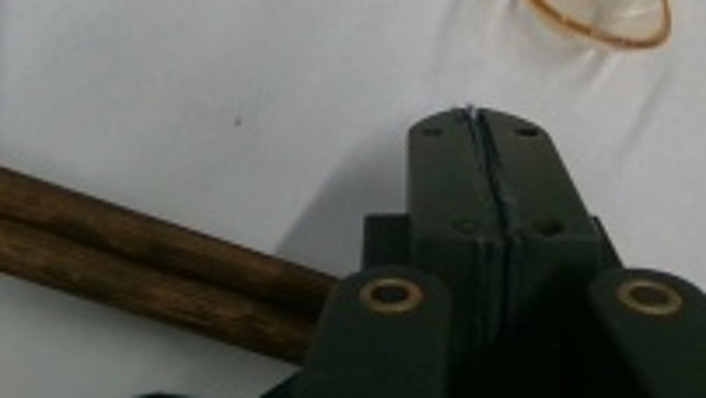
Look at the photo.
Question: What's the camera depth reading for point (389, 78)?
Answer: Roughly 4.7 inches

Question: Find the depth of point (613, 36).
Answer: Roughly 4.7 inches

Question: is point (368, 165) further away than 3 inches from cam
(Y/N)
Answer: Y

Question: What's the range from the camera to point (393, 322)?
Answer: Roughly 2.7 inches

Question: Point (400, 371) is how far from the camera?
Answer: Roughly 2.4 inches

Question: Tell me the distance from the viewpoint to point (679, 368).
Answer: Roughly 2.4 inches

